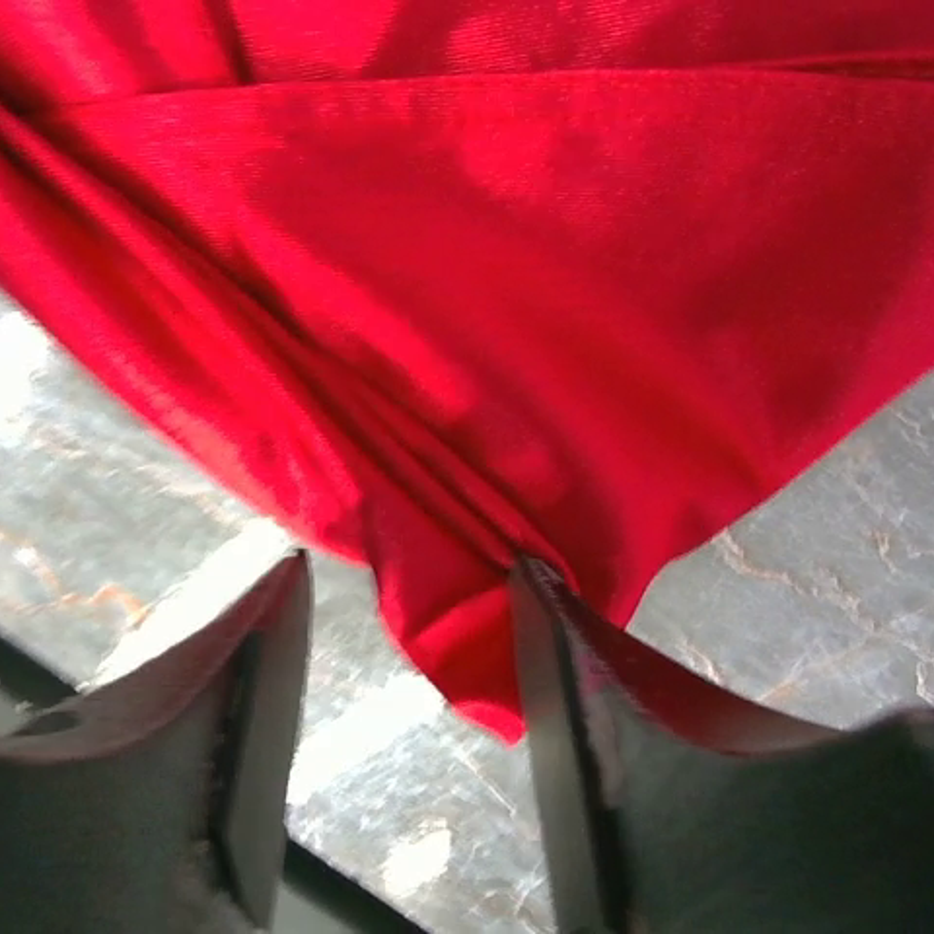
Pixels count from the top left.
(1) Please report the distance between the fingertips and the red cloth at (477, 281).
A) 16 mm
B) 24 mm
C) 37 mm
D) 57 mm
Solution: D
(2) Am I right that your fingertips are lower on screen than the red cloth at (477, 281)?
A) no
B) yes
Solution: B
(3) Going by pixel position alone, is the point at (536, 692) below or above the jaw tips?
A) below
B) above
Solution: A
